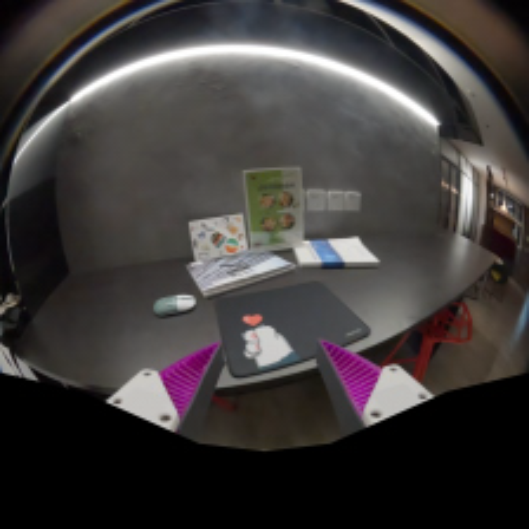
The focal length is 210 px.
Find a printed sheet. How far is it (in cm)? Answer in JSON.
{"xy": [220, 239], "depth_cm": 76.5}
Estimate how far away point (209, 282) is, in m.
0.574
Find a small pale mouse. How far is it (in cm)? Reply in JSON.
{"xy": [171, 303], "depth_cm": 45.3}
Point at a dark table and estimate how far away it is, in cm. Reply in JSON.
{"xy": [95, 319], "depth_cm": 39.4}
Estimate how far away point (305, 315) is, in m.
0.445
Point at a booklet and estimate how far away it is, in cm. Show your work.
Pixel: (244, 270)
Opposite edges: (193, 282), (283, 259)
Span in the image = sqrt((283 - 193)^2 + (282 - 259)^2) = 93 px
Physical span: about 30.3 cm
Depth = focal length * physical span / span in the image = 210 * 30.3 / 93 = 68.4 cm
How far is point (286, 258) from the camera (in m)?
0.751
